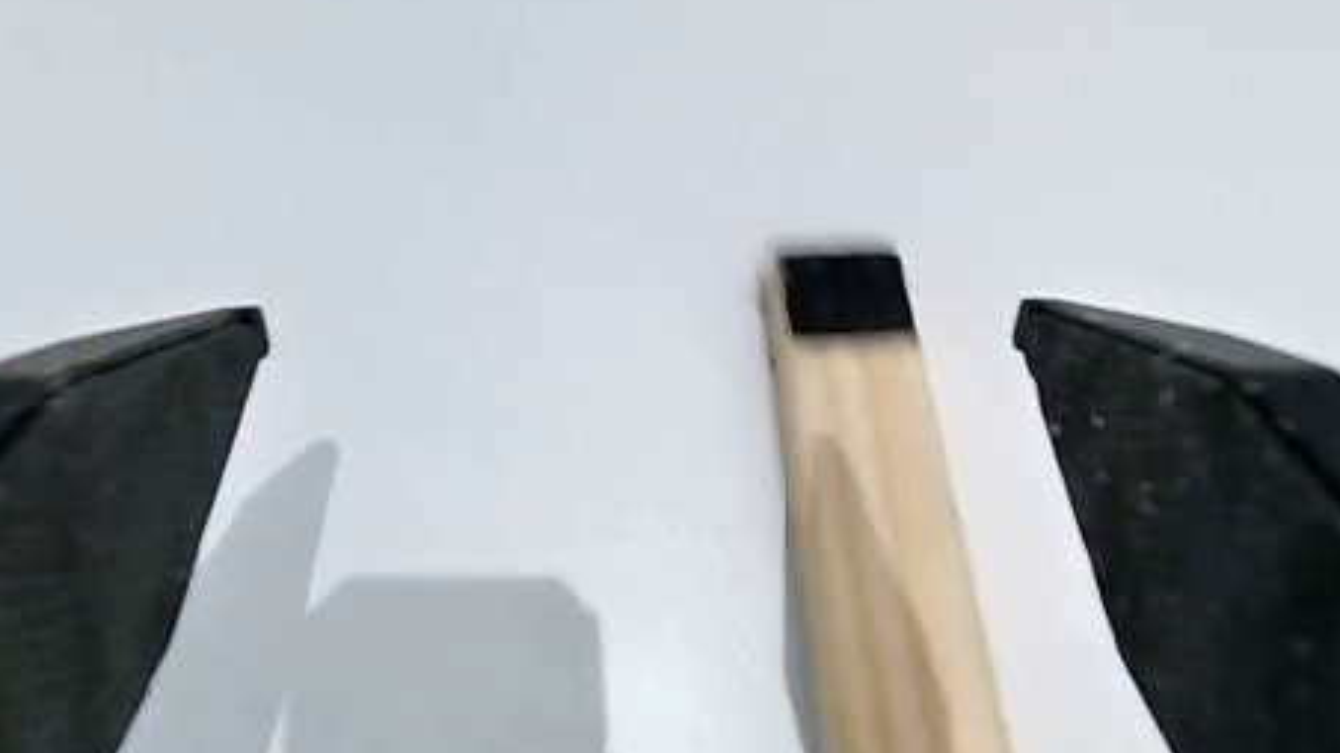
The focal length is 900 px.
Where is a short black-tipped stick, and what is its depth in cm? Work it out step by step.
Location: (876, 543)
Edge pixels: (795, 615), (969, 579)
Apparent size = √((969 - 795)² + (615 - 579)²) = 178 px
True size ≈ 2.7 cm
Distance from the camera = focal length × true size / apparent size = 900 × 2.7 / 178 = 13.7 cm
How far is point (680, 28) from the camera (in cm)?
19.3
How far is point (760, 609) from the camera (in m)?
0.14
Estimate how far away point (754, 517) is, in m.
0.15
